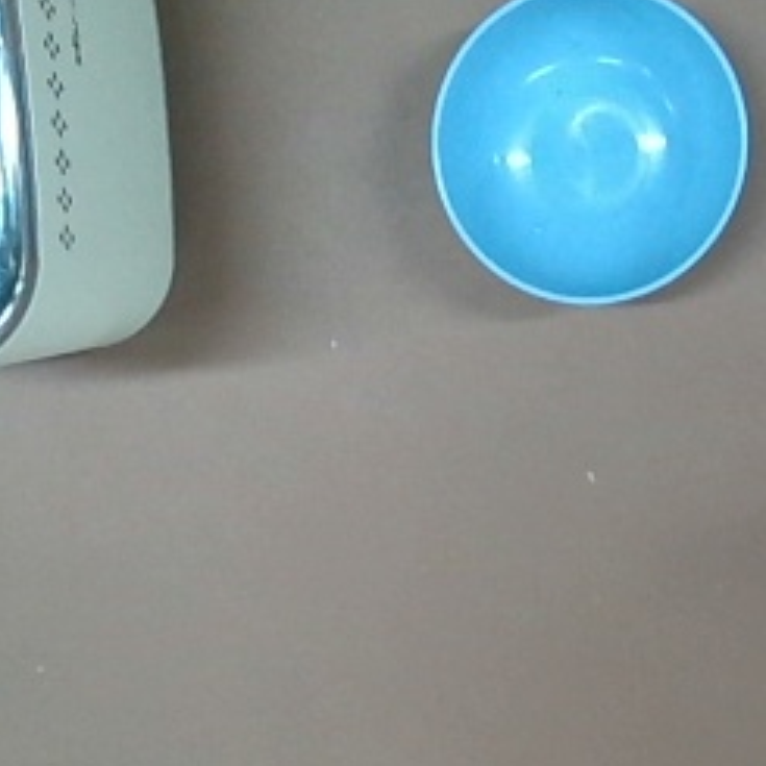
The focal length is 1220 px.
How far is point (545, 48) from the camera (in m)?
0.542
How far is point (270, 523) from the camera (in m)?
0.600
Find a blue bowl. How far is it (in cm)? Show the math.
Position in the image: (592, 117)
Edges: (433, 140), (745, 140)
Span in pixels = 745 - 433 = 312 px
Physical span ≈ 13.9 cm
Depth = focal length * physical span / span in pixels = 1220 * 13.9 / 312 = 54.4 cm
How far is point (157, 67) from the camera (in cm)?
53.1
